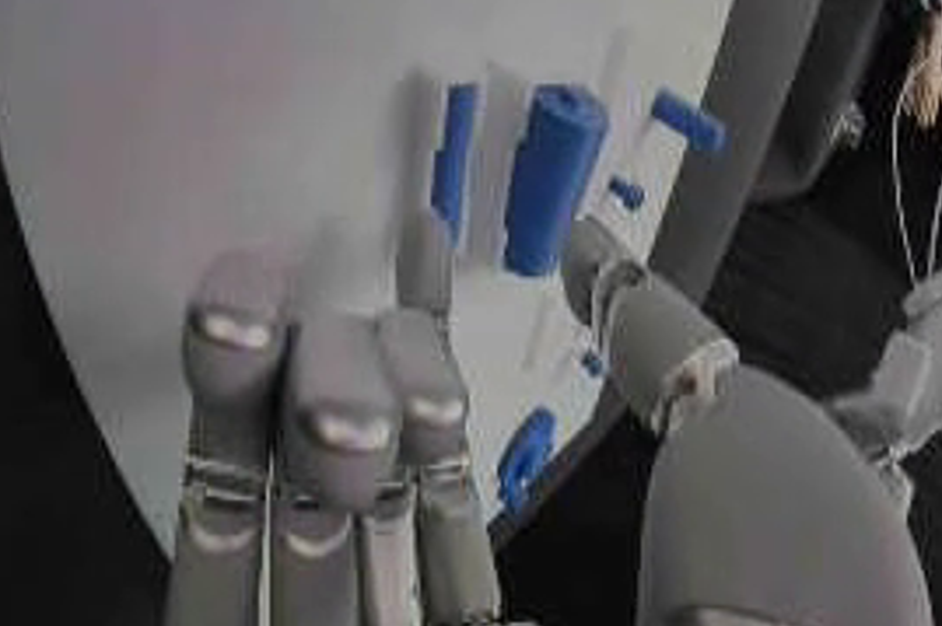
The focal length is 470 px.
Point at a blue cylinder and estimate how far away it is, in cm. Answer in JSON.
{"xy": [565, 124], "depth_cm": 15.1}
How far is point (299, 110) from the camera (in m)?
0.112
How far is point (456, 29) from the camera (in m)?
0.136
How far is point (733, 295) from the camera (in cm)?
165.2
